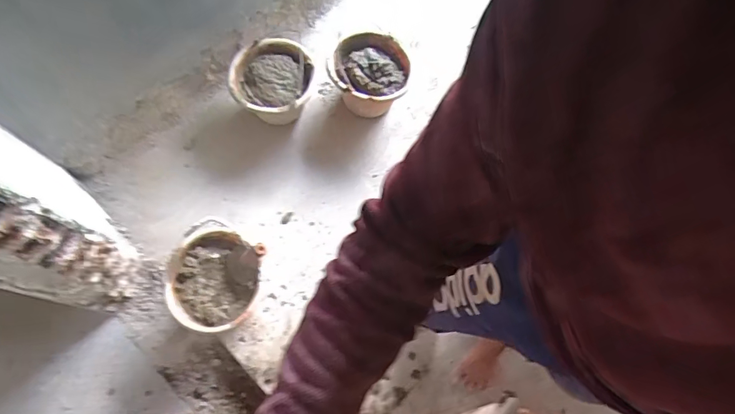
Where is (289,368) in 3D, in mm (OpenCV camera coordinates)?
(-56, 116, 339)

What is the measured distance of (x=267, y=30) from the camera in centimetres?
148.0

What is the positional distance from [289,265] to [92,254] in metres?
0.48

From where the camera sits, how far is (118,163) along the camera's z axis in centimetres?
135.7

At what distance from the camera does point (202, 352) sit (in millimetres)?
1273

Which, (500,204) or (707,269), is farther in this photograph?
(500,204)

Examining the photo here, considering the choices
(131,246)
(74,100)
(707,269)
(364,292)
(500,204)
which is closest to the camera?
(707,269)

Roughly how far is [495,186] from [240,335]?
1.14 meters

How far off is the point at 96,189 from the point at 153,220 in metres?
0.18

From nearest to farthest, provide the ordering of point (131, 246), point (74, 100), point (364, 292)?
point (364, 292) < point (74, 100) < point (131, 246)

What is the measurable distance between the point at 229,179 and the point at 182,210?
0.16 metres

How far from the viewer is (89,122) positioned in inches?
48.26

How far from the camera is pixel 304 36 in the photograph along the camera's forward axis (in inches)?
63.61

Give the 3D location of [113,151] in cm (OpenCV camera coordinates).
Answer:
(-71.5, -15.7, 133.3)

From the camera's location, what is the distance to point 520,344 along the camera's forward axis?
0.69 m

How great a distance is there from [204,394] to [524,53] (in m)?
1.29

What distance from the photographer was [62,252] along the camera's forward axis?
951 mm

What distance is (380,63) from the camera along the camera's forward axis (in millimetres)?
1397

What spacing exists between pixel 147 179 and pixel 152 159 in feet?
0.21

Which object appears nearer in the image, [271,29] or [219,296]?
[219,296]

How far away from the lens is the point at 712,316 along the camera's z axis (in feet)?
0.73

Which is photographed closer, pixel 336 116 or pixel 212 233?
pixel 212 233

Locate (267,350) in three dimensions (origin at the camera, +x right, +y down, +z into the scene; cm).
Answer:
(-26.6, 38.2, 126.4)
